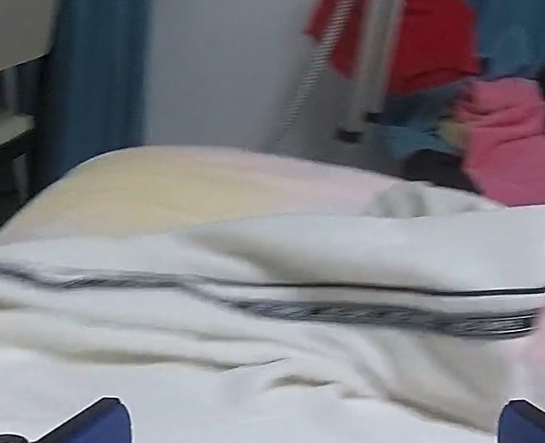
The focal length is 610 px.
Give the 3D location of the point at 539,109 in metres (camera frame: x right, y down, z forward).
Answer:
(0.697, -0.304, 1.469)

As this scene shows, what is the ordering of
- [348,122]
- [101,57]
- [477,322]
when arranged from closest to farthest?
[477,322], [348,122], [101,57]

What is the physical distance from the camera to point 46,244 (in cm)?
50.4

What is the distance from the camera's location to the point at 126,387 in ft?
1.207

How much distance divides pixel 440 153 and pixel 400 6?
1.265ft

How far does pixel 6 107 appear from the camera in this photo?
193.0 centimetres

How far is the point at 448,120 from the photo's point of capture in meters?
1.539

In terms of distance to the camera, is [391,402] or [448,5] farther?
[448,5]

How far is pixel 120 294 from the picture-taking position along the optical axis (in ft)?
1.441

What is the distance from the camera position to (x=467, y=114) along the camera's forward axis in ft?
4.926

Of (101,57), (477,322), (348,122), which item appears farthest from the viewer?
(101,57)

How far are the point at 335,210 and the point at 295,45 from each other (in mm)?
1301

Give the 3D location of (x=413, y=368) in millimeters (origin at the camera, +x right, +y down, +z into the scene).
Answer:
(94, 99, 392)

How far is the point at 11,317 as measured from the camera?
15.86 inches

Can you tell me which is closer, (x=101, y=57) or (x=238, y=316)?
(x=238, y=316)

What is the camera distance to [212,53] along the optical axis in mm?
1939

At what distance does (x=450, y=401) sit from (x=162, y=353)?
19.7 centimetres

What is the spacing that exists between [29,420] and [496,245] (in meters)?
0.314

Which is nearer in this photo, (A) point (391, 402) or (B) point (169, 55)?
(A) point (391, 402)

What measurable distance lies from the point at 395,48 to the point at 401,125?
0.242 metres

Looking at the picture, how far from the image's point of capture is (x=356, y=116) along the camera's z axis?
1.351 m

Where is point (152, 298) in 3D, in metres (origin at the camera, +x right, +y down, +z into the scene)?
(-0.089, 0.056, 0.439)

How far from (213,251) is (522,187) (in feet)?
3.453
